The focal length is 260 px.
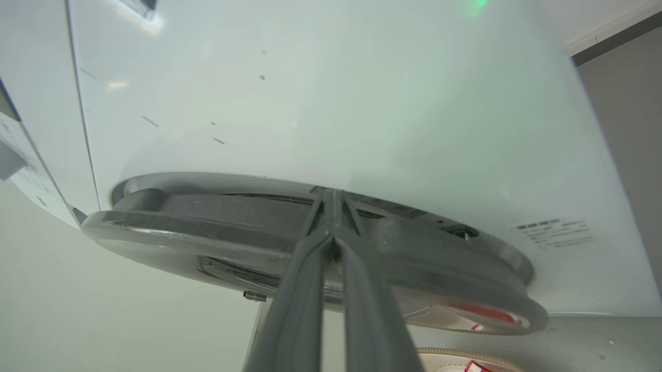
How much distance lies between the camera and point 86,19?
0.08m

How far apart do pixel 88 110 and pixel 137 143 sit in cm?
2.5

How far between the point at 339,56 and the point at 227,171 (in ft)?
0.32

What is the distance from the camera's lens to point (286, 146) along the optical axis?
119mm

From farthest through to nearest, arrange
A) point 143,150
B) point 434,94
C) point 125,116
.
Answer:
point 143,150, point 125,116, point 434,94

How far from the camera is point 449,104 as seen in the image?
9.0 cm

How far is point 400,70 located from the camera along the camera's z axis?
0.263 feet

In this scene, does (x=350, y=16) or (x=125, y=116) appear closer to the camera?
(x=350, y=16)

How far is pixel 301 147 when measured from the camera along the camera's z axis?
4.64 inches

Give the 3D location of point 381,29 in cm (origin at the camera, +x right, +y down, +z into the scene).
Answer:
(1.5, -4.3, 7.0)

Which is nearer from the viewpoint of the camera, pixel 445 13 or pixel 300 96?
pixel 445 13

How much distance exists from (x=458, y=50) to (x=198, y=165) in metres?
0.14

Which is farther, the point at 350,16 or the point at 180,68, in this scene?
the point at 180,68

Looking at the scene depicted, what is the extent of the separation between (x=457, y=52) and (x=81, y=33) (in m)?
0.12

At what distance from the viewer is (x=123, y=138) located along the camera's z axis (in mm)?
136

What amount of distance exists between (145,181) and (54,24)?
0.377 feet

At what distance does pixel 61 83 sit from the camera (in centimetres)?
10.8

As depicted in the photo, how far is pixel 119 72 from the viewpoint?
98mm

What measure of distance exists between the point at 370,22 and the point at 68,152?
201mm

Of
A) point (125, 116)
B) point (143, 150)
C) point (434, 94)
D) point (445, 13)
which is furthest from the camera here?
point (143, 150)

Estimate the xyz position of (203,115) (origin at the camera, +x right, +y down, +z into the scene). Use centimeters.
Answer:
(-5.3, -3.0, 11.0)

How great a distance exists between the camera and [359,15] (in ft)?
0.22

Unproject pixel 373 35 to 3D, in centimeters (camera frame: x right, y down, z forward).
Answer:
(1.3, -4.2, 7.2)
